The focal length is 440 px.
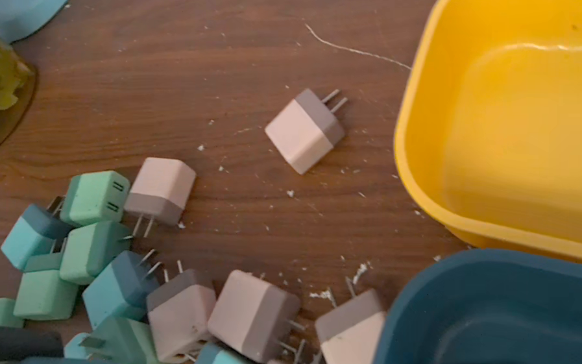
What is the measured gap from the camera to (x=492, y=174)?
27.9 cm

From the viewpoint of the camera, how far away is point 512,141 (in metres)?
0.281

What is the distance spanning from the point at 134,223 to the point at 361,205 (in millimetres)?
214

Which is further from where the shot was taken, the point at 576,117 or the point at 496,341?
the point at 576,117

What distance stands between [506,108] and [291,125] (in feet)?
0.510

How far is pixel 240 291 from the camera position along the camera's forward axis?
0.979ft

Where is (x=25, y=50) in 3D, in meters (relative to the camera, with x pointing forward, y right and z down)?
(0.667, -0.388, -0.181)

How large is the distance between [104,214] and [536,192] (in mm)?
348

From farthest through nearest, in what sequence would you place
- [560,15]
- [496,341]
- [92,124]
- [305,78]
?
[92,124] > [305,78] > [560,15] > [496,341]

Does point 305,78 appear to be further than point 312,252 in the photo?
Yes

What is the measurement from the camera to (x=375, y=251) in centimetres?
29.7

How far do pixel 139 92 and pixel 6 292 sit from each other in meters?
0.231

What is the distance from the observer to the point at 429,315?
21.7cm

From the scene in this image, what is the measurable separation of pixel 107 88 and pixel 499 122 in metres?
0.444

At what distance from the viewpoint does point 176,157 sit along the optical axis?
43.3cm

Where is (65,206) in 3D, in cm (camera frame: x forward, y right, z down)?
(41.6, -20.5, 2.0)

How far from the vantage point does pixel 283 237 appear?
13.15 inches

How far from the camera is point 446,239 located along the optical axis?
277mm

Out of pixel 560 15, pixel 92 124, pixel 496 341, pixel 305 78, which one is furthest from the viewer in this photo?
pixel 92 124

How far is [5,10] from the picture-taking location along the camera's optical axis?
69.5 centimetres

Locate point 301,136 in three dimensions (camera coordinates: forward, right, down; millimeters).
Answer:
(330, 10, -32)

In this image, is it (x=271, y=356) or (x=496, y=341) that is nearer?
(x=496, y=341)

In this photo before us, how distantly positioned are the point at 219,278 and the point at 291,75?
0.185 m
